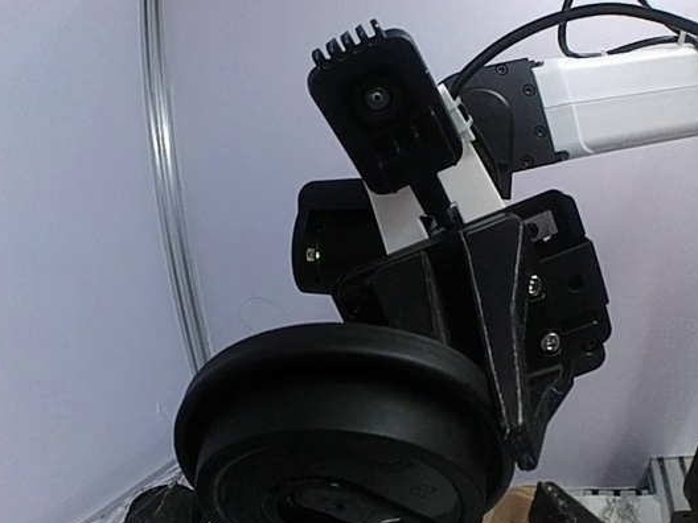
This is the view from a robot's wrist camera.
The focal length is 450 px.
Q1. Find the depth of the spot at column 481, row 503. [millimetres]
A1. Estimated at 80 millimetres.

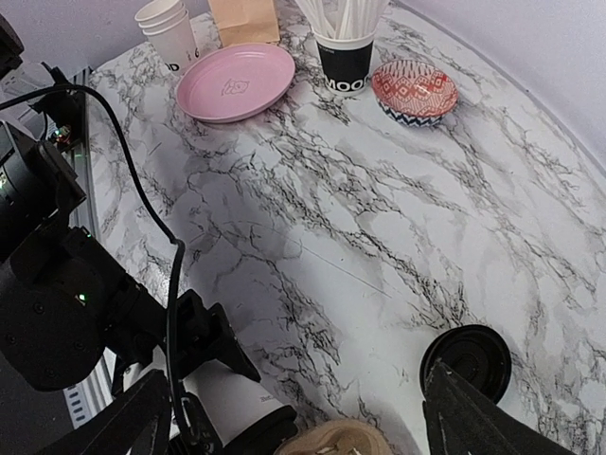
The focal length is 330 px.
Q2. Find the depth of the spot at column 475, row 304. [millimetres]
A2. Estimated at 306 millimetres.

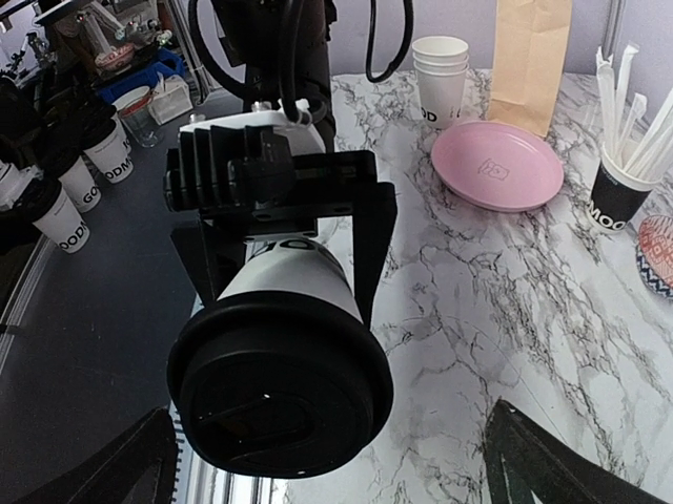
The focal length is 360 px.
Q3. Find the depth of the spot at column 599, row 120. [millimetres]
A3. Estimated at 544 millimetres.

